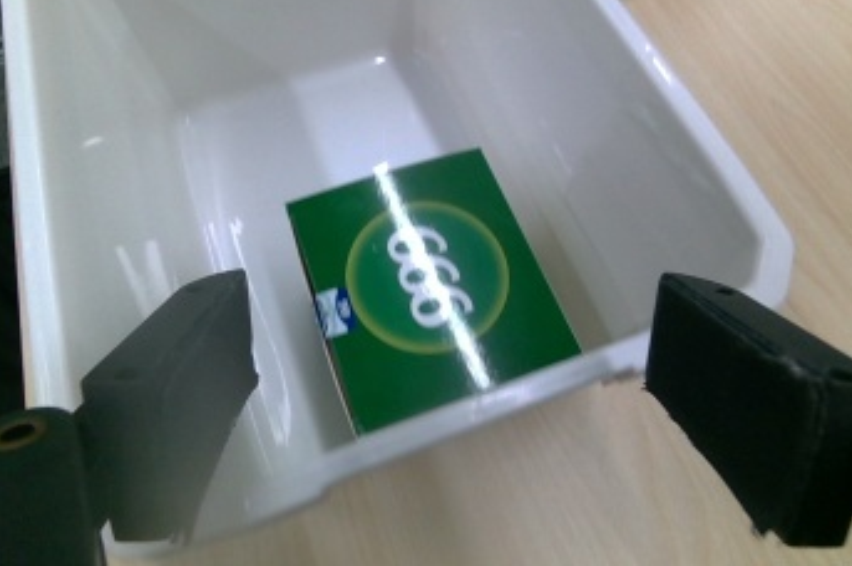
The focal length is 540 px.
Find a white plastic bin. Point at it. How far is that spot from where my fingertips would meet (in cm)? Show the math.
Where the fingertips would meet: pixel (444, 299), depth ≈ 11.2 cm
White plastic bin: pixel (222, 90), depth ≈ 29.2 cm
Ahead = object depth − fingertip depth = 29.2 − 11.2 = 18.0 cm
Right of the fingertips ≈ -10.6 cm
Down from the fingertips ≈ -10.2 cm
Total distance = √(ahead² + right² + down²) = √(18.0² + (-10.6)² + (-10.2)²) = 23.2 cm
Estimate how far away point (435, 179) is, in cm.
19.2
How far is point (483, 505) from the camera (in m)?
0.226
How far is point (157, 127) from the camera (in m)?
0.262
